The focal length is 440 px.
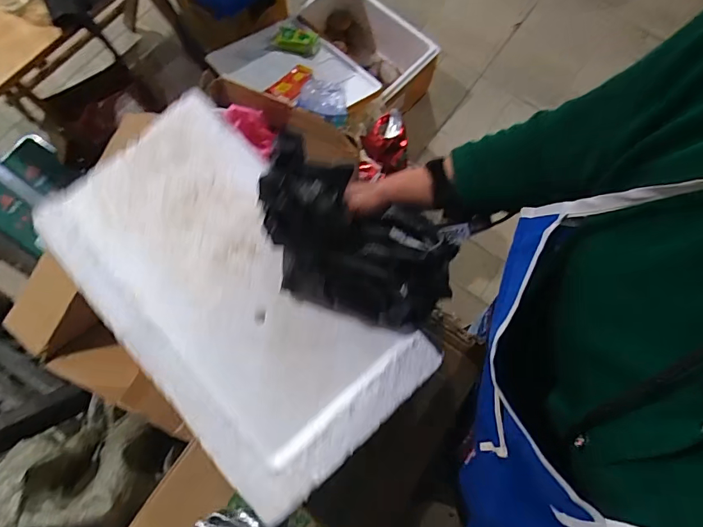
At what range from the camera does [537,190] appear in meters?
0.497

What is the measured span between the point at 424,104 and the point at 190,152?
3.848 ft

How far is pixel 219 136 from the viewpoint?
644 millimetres

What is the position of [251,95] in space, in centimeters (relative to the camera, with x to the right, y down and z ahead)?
(-18.0, -30.6, 79.5)

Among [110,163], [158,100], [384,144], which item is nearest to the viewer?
[110,163]

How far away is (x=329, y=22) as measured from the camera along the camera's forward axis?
1510 millimetres

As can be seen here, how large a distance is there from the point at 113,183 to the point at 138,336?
0.209 metres

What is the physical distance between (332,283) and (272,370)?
5.75 inches

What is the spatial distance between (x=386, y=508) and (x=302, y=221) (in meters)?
0.706

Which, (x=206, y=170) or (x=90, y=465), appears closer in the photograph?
(x=206, y=170)

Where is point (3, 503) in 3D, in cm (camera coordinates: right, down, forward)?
(-46.9, 32.3, 62.5)

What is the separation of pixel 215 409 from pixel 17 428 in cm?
41.0

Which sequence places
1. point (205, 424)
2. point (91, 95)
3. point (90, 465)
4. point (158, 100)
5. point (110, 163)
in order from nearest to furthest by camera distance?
point (205, 424)
point (110, 163)
point (90, 465)
point (91, 95)
point (158, 100)

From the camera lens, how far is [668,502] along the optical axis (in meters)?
0.223

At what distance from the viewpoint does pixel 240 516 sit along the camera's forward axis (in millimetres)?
618

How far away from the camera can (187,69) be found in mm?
1450

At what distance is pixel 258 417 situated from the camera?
0.561m

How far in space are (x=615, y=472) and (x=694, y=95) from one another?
0.697 ft

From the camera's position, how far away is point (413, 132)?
159.3 centimetres

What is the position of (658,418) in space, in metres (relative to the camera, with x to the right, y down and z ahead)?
(0.160, 0.080, 0.230)

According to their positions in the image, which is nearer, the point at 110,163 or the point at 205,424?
the point at 205,424

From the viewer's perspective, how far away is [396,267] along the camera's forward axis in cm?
53.4

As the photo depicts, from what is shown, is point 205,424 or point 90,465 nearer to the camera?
point 205,424
